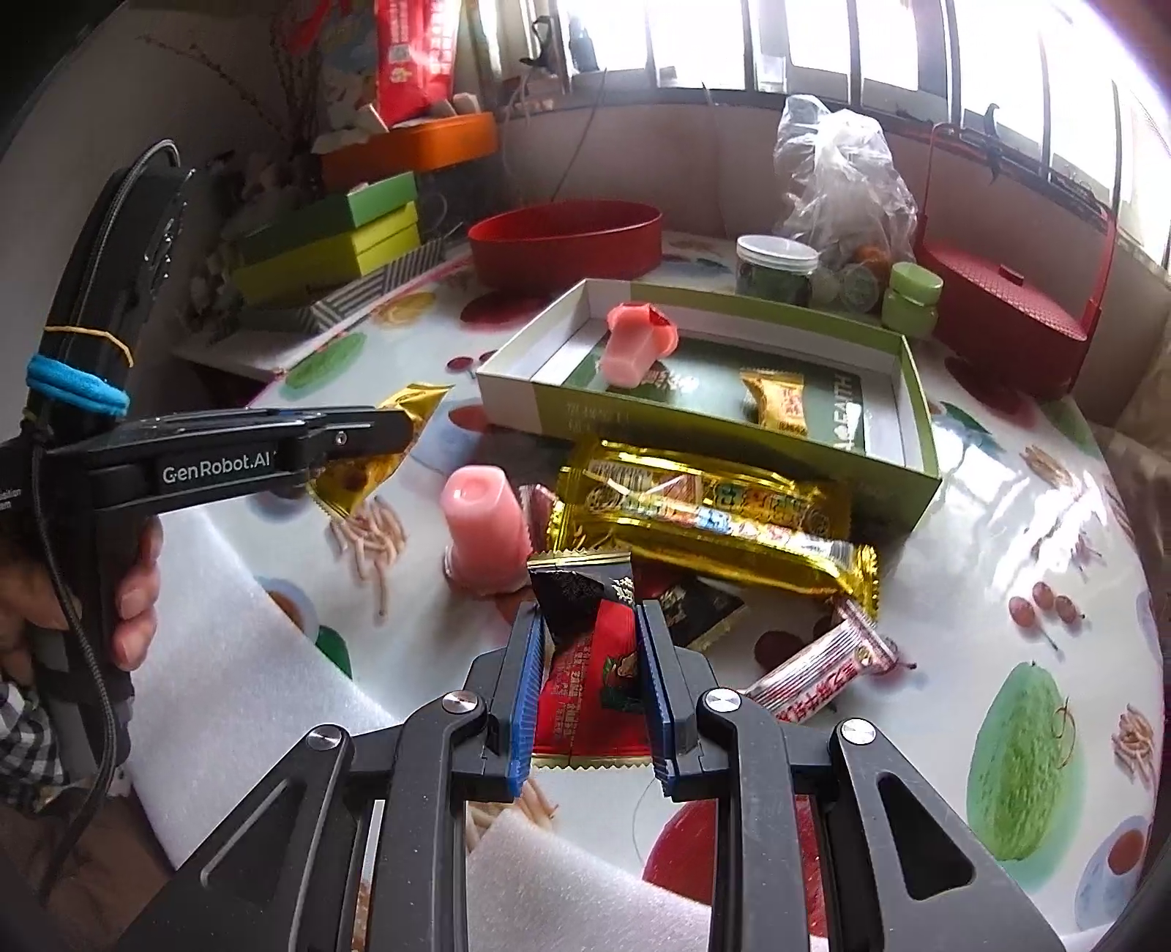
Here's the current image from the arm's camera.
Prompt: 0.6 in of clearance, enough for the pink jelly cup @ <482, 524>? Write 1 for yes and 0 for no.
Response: 0

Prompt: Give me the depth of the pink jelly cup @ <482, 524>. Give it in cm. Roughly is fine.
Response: 16 cm.

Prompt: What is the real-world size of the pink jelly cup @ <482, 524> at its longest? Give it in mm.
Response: 55 mm.

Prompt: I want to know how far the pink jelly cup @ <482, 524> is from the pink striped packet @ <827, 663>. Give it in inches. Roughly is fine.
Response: 5 in.

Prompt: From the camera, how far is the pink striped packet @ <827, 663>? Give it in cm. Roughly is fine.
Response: 13 cm.

